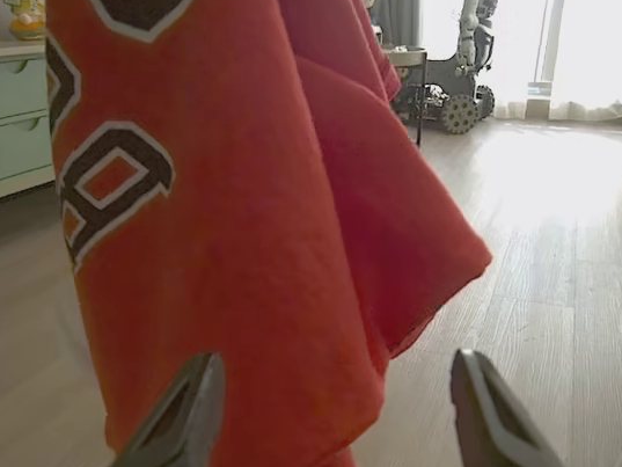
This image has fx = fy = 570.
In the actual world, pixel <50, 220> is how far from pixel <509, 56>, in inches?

118.0 in

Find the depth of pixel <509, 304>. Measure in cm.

129.8 cm

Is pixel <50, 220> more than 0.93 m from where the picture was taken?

Yes

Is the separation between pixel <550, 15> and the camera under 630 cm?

Yes

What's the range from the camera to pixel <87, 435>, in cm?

90.0 cm

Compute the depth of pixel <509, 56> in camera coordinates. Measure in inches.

147.5 in

